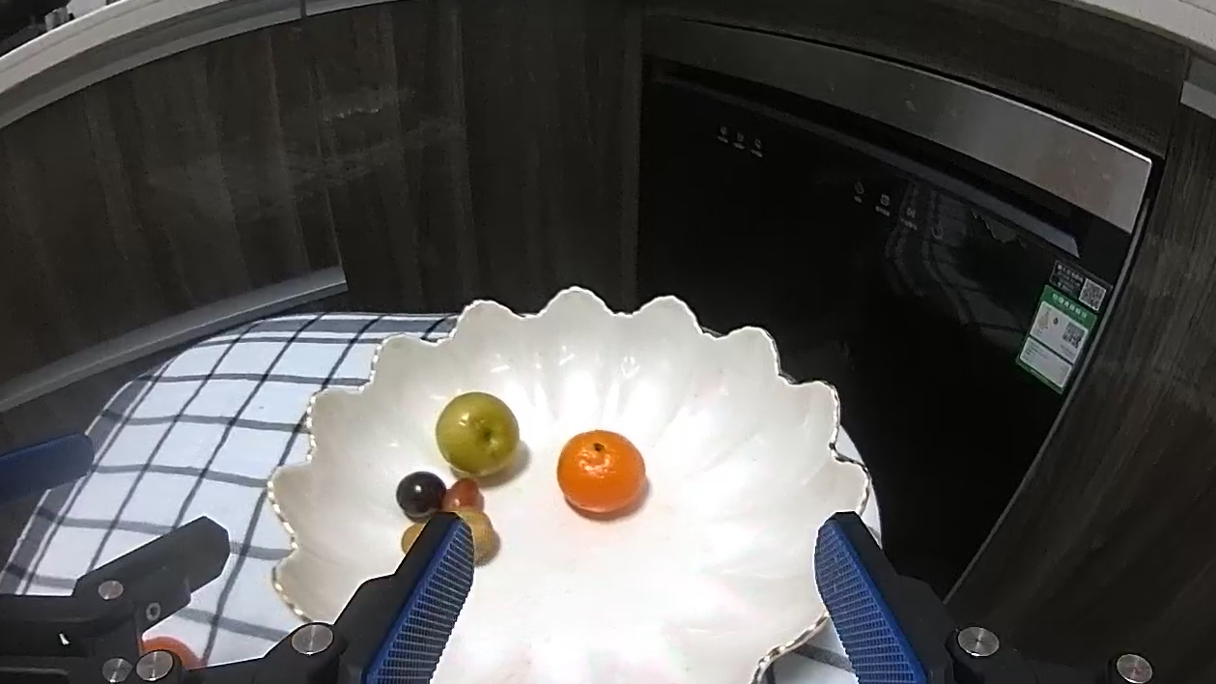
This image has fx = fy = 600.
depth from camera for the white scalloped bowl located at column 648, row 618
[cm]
About 26.4cm from the camera.
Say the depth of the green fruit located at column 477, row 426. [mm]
That's 315mm.
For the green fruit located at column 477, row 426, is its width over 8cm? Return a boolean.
False
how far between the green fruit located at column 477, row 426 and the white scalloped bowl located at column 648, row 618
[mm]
I get 137mm.
